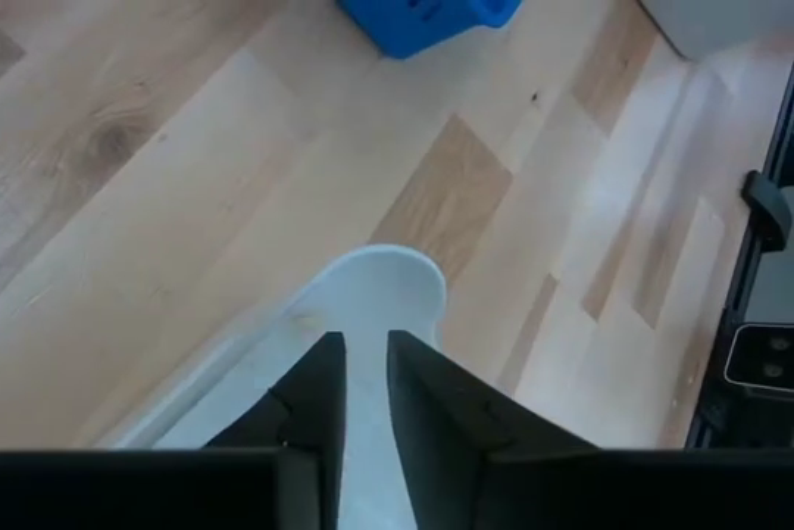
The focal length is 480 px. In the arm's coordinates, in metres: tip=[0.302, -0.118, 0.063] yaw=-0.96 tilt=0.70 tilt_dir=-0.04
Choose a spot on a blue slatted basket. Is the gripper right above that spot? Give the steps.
Blue slatted basket: pixel (408, 24)
Spot straight below the gripper: (266, 356)
Gap right in the image ≈ 0.045 m
Gap up in the image ≈ 0.129 m
Image right, in the arm's axes = (cos(yaw), sin(yaw)) = (cos(-0.96), sin(-0.96)) = (0.574, -0.819)
Image up, in the arm's axes = (-sin(yaw), cos(yaw)) = (0.819, 0.574)
Move = gap right × image right + gap up × image up = 0.045 × (0.574, -0.819) + 0.129 × (0.819, 0.574) = (0.131, 0.037) m
New position = tip + move = (0.302, -0.118) + (0.131, 0.037) = (0.433, -0.081) m
Length of the move = √(0.131² + 0.037²) = 0.136 m
Lined up (within 0.02 m)? 0.136 ≥ 0.02, so no
